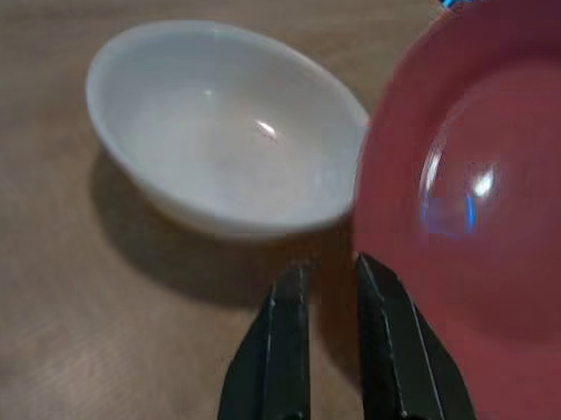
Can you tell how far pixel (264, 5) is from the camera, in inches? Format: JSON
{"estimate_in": 15.4}
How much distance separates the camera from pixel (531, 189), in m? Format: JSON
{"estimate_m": 0.192}
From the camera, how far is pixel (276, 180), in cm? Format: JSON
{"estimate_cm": 23.8}
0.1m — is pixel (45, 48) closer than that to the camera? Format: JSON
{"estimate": false}
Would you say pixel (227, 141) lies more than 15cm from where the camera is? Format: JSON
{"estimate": true}
